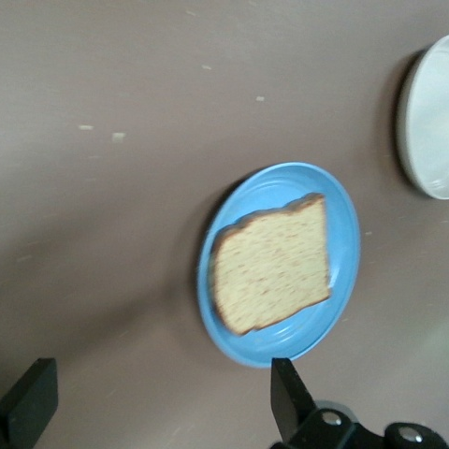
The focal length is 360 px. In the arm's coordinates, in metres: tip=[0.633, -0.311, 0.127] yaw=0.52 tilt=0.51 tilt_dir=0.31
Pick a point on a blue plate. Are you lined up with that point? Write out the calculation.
Blue plate: at (282, 182)
Spot straight below the gripper: (90, 280)
Gap right in the image ~ 0.195 m
Gap up in the image ~ 0.067 m
Image right, in the arm's axes = (cos(yaw), sin(yaw)) = (cos(0.52), sin(0.52)) = (0.868, 0.497)
Image up, in the arm's axes = (-sin(yaw), cos(yaw)) = (-0.497, 0.868)
Move = gap right * image right + gap up * image up = 0.195 * (0.868, 0.497) + 0.067 * (-0.497, 0.868) = (0.136, 0.155) m
Target = tip + move = (0.633, -0.311) + (0.136, 0.155) = (0.769, -0.156) m
Length of the move = sqrt(0.136**2 + 0.155**2) = 0.206 m
Lined up (within 0.02 m)? 0.206 >= 0.02, so no
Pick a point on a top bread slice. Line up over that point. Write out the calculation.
Top bread slice: at (269, 266)
Spot straight below the gripper: (90, 280)
Gap right in the image ~ 0.169 m
Gap up in the image ~ -0.011 m, ignoring height (the point only appears above the landing spot because of the viewpoint)
Image right, in the arm's axes = (cos(yaw), sin(yaw)) = (cos(0.52), sin(0.52)) = (0.868, 0.497)
Image up, in the arm's axes = (-sin(yaw), cos(yaw)) = (-0.497, 0.868)
Move = gap right * image right + gap up * image up = 0.169 * (0.868, 0.497) + (-0.011) * (-0.497, 0.868) = (0.152, 0.074) m
Target = tip + move = (0.633, -0.311) + (0.152, 0.074) = (0.785, -0.237) m
Length of the move = sqrt(0.152**2 + 0.074**2) = 0.169 m
Lined up before the move (within 0.02 m)? 0.169 >= 0.02, so no
